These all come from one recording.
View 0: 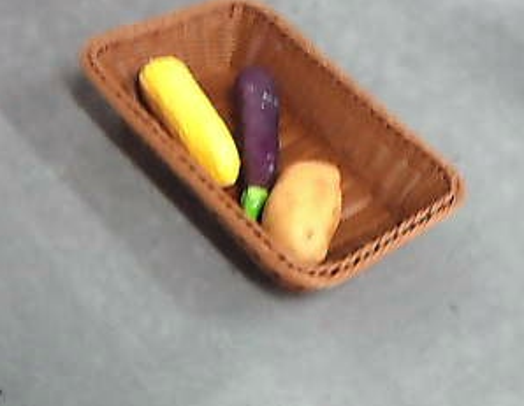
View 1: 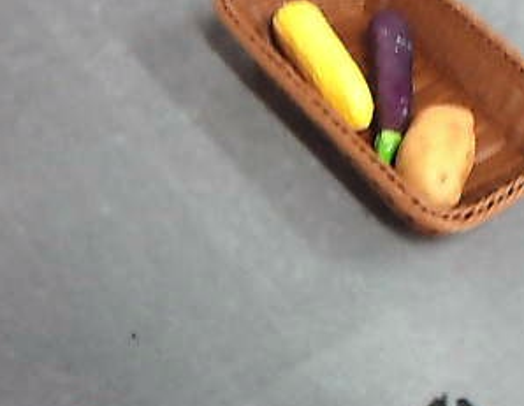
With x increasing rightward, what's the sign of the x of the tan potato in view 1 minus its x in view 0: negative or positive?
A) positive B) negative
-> A
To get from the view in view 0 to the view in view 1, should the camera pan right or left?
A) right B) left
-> B
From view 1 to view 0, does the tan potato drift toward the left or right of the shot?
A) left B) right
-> A
